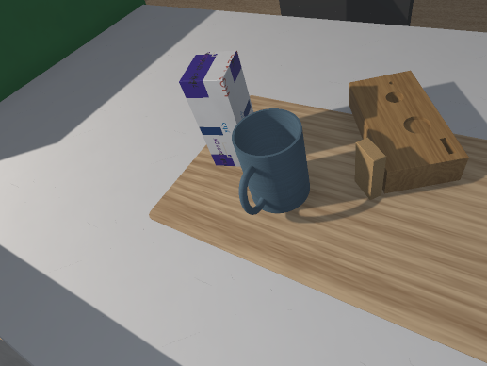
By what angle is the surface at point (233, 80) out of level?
90°
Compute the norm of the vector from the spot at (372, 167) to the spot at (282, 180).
11.1 centimetres
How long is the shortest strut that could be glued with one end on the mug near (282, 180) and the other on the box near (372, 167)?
6.4 centimetres
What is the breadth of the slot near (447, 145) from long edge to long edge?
0.9 centimetres
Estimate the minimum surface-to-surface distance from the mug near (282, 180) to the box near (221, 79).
2.5 centimetres
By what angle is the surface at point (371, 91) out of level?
0°
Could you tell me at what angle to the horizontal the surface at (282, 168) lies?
90°
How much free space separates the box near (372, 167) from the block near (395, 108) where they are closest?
0.5 centimetres
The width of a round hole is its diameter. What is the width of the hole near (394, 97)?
2.6 centimetres
